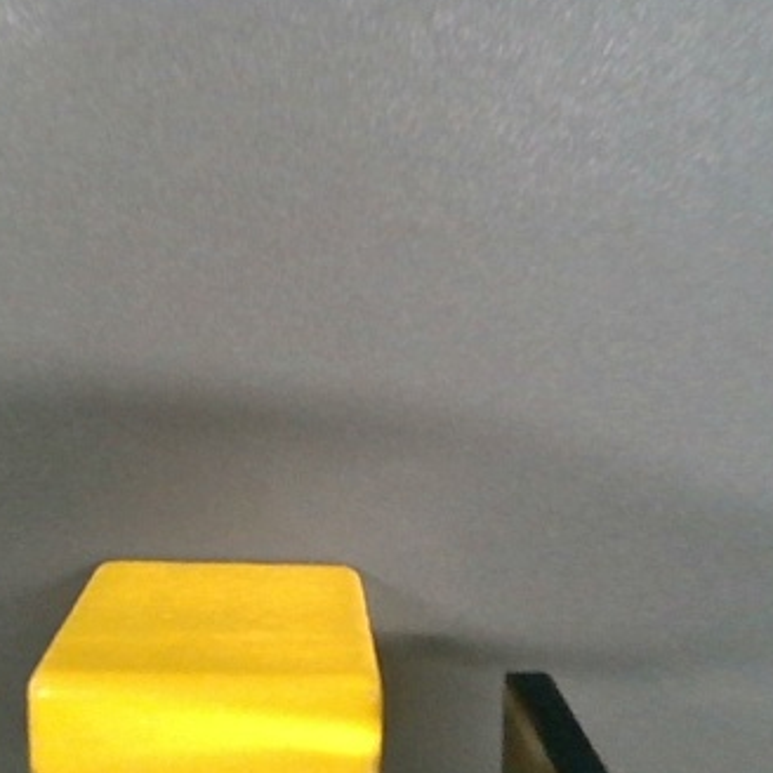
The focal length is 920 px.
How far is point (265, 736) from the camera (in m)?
0.123
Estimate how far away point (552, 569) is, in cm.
17.6
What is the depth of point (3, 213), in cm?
16.5
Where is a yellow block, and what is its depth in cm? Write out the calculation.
Location: (206, 696)
Edges: (31, 754), (378, 754)
Size in the image = 378 - 31 = 347 px
Real size ≈ 4.7 cm
Distance from the camera = focal length × real size / size in the image = 920 × 4.7 / 347 = 12.5 cm
